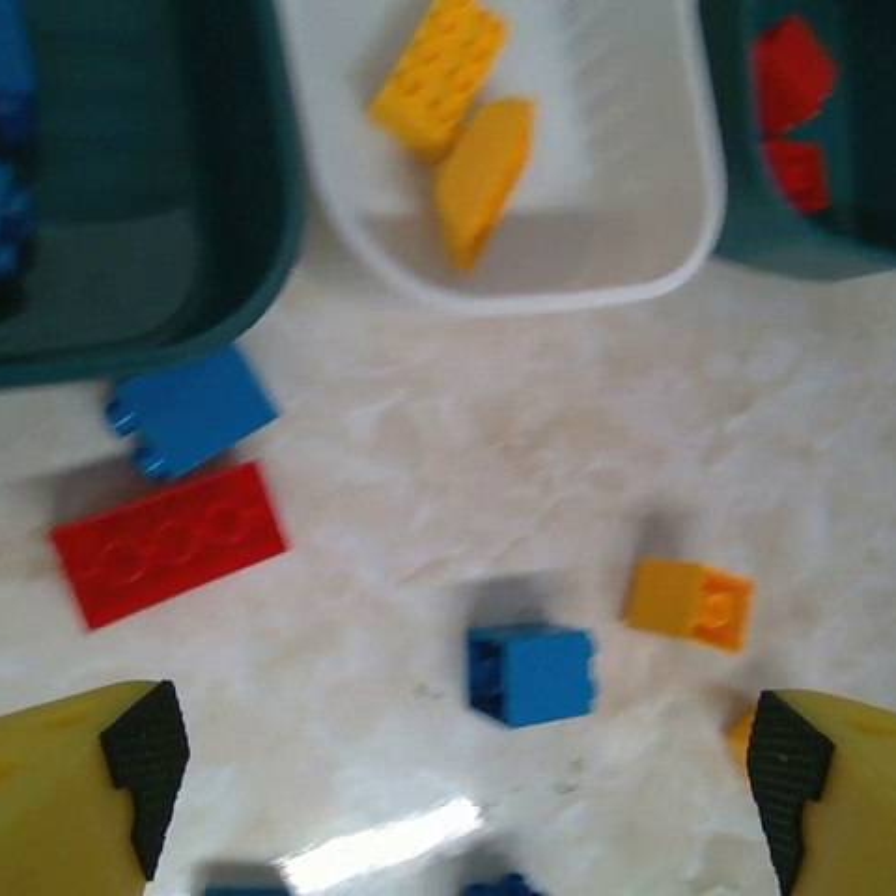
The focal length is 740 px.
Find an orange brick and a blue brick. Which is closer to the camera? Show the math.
Orange brick: at (691, 603), depth ≈ 29.3 cm
Blue brick: at (531, 672), depth ≈ 26.6 cm
Comparison: 26.6 < 29.3
Closer to the camera: blue brick
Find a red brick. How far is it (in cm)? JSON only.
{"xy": [168, 542], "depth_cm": 22.3}
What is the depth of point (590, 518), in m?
0.323
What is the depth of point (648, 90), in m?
0.307
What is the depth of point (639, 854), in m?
0.321
